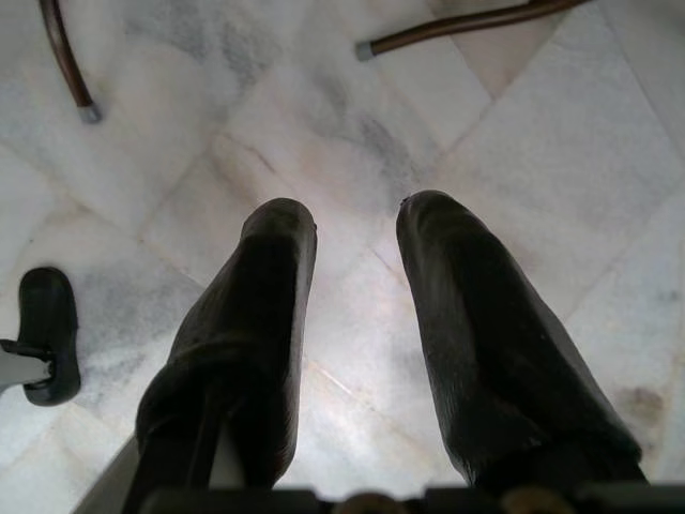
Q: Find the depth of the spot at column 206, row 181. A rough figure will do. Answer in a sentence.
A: The spot at column 206, row 181 sits about 65 centimetres away.
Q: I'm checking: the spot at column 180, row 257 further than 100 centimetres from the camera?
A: no
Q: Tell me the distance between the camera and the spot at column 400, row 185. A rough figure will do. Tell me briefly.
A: Somewhere near 68 centimetres.
